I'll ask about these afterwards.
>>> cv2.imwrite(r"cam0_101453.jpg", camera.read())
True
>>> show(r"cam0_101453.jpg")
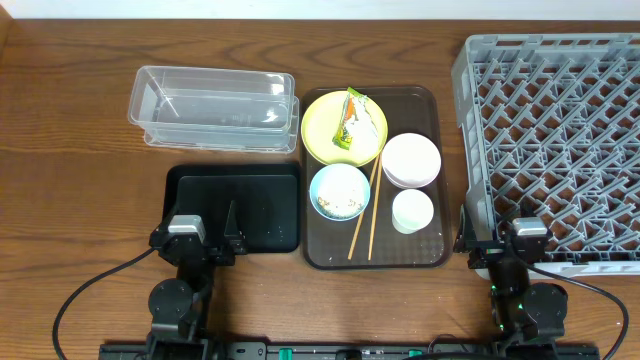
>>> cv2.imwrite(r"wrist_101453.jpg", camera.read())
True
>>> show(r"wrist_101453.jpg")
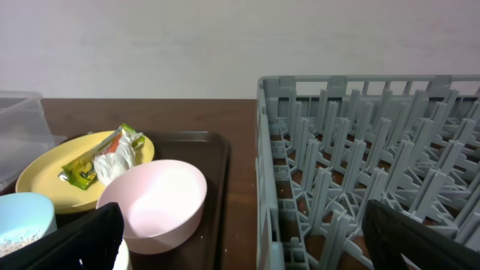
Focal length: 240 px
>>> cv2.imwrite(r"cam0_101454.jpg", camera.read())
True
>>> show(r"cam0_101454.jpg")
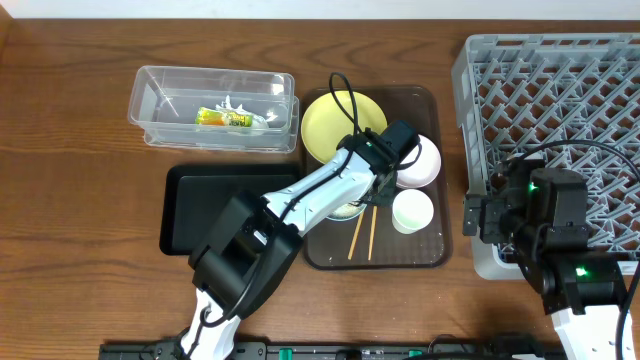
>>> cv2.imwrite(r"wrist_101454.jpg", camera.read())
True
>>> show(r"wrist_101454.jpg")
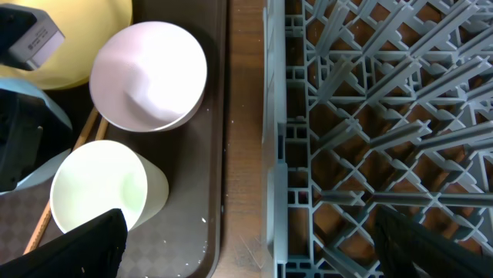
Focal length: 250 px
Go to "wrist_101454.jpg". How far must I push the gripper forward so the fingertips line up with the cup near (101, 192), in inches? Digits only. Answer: 4.3
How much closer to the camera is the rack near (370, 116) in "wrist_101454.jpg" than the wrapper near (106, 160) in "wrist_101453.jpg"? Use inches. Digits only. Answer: 2.9
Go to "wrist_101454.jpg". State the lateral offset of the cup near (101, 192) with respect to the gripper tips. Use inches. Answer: left 5.1
